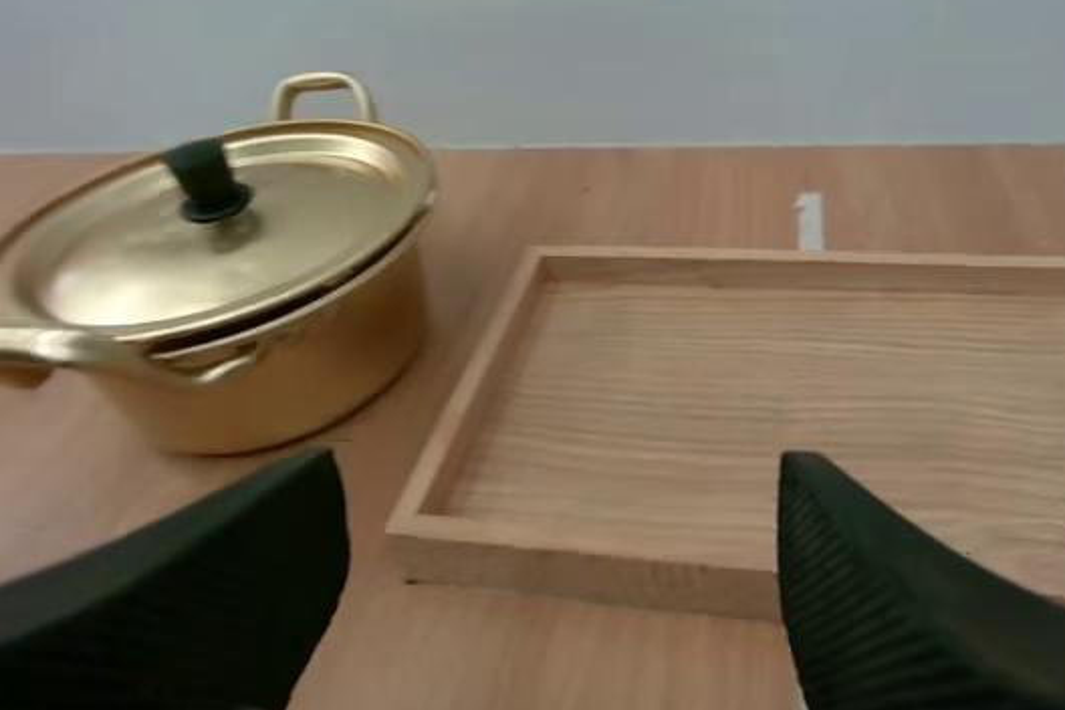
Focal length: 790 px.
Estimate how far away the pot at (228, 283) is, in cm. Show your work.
True size ≈ 13.8 cm
Opposite edges: (79, 370), (437, 184)
Apparent size = √((437 - 79)² + (370 - 184)²) = 403 px
Depth = focal length × true size / apparent size = 790 × 13.8 / 403 = 27.1 cm
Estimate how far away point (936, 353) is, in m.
0.302
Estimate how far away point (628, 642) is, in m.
0.228
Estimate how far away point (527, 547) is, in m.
0.231
